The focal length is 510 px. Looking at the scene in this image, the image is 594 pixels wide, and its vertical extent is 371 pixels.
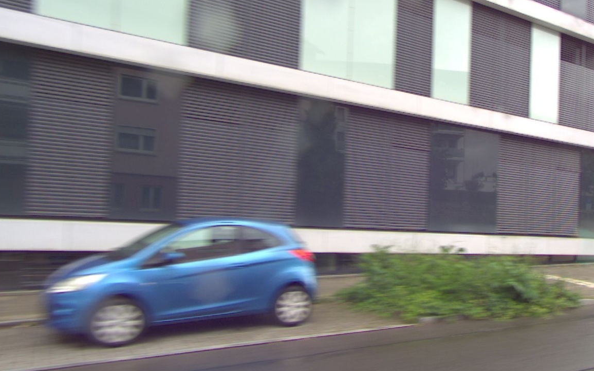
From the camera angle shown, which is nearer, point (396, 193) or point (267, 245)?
point (267, 245)

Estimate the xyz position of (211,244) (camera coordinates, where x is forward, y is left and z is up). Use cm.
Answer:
(800, 131, -88)

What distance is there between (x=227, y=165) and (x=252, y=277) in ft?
16.6

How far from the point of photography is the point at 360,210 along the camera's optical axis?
513 inches

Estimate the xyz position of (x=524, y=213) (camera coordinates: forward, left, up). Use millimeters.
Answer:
(15537, -7319, -844)

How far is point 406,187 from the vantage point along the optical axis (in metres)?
13.7

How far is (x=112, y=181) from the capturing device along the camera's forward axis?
34.7ft

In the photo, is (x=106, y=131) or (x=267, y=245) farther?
(x=106, y=131)

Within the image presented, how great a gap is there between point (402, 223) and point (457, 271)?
17.3 ft

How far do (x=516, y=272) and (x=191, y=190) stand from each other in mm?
6846

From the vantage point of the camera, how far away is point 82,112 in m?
10.5

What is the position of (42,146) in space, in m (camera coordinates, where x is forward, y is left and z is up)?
(10.28, 4.76, 0.69)

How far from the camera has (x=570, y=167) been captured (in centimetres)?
1656

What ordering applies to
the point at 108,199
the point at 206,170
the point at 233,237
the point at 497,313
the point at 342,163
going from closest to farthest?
the point at 233,237 < the point at 497,313 < the point at 108,199 < the point at 206,170 < the point at 342,163

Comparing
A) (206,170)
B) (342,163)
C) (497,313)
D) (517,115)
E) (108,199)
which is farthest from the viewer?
(517,115)

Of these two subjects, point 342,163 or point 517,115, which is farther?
point 517,115

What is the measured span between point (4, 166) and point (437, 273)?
8012 mm

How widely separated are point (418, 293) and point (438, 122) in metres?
7.36

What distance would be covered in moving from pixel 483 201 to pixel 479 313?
7.62 meters

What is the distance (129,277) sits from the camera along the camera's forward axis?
6305 mm

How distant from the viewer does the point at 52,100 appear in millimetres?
10260

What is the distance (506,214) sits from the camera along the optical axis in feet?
49.8

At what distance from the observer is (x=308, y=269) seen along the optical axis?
741 cm
